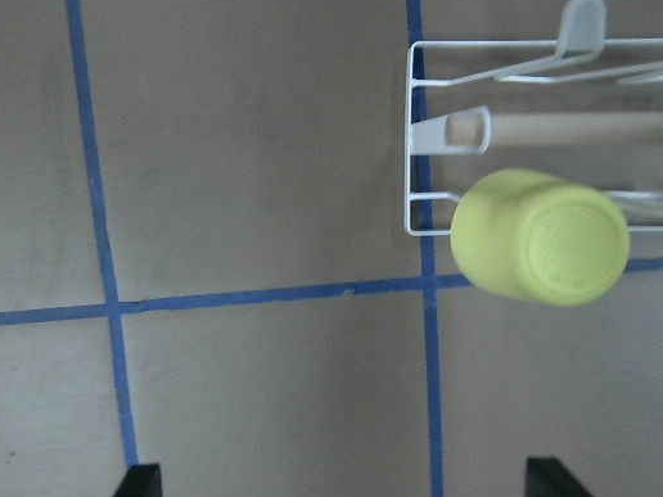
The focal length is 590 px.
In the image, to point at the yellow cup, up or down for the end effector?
It has to go up to point at the yellow cup.
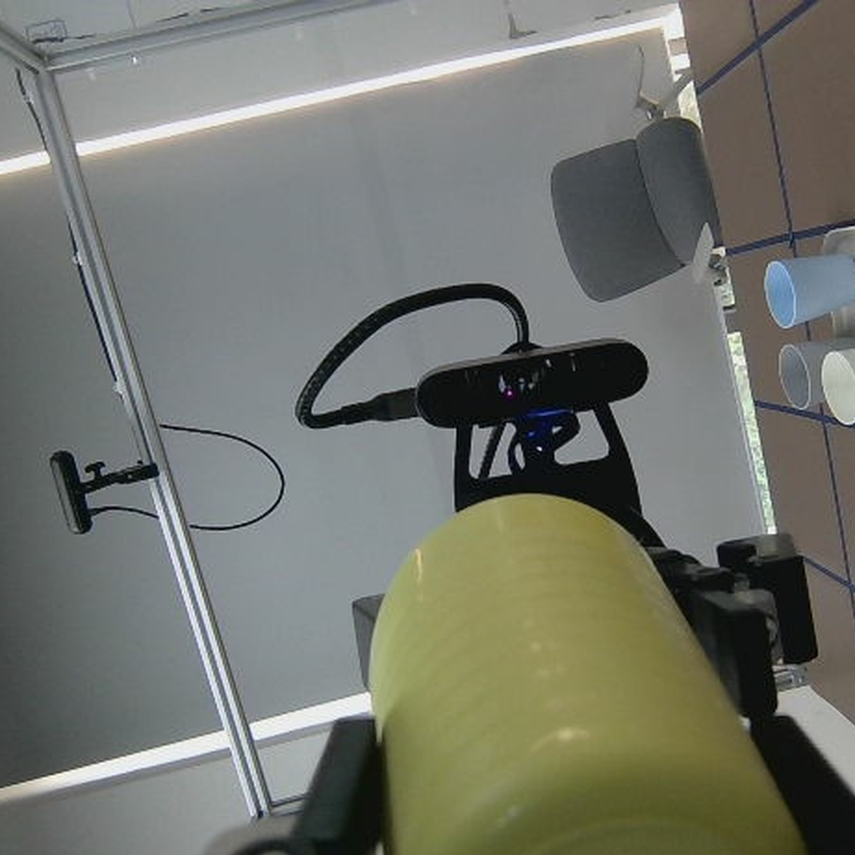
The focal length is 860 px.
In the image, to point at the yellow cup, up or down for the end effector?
It has to go up to point at the yellow cup.
